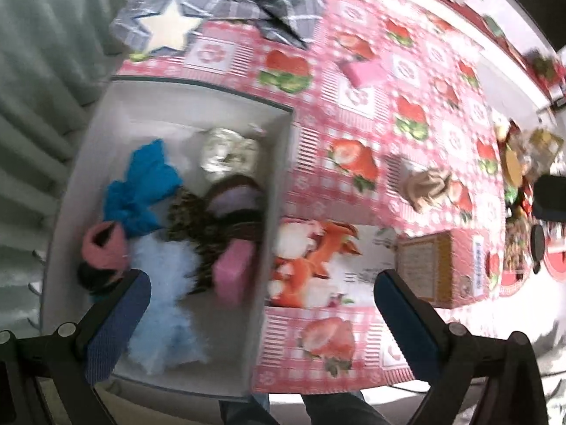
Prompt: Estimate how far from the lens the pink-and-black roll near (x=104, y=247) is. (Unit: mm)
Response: Along the camera's viewing axis, the pink-and-black roll near (x=104, y=247) is 211mm out.

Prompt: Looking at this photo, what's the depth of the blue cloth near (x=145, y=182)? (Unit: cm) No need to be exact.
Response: The camera is separated from the blue cloth near (x=145, y=182) by 27cm.

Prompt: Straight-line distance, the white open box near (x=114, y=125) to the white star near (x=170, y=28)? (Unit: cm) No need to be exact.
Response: The 3D distance between the white open box near (x=114, y=125) and the white star near (x=170, y=28) comes to 20cm.

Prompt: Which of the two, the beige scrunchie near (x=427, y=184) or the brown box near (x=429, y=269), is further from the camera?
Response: Depth comparison of the beige scrunchie near (x=427, y=184) and the brown box near (x=429, y=269): the farther is the beige scrunchie.

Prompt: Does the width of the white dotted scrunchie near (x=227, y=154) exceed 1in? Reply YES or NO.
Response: YES

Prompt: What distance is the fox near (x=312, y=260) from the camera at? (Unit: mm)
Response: Seen from the camera, the fox near (x=312, y=260) lies at a depth of 257mm.

